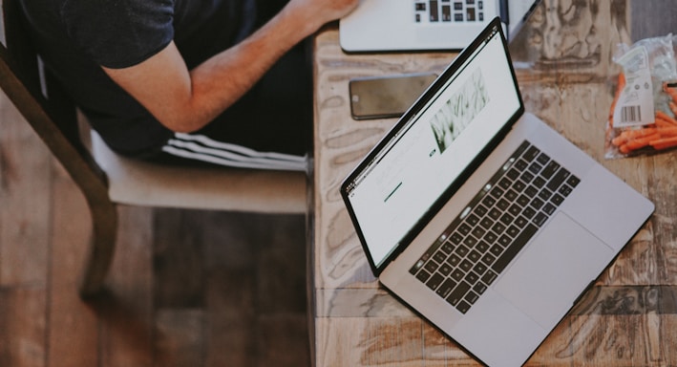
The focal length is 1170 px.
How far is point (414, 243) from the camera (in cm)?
186.9
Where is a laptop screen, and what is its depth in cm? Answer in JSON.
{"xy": [432, 145], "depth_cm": 179.0}
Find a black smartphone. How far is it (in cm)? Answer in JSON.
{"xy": [387, 95], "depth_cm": 194.6}
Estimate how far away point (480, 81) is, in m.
1.818
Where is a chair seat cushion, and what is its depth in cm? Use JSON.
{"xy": [199, 184], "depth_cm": 220.2}
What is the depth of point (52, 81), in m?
2.055
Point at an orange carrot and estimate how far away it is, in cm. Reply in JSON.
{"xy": [638, 143], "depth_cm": 190.8}
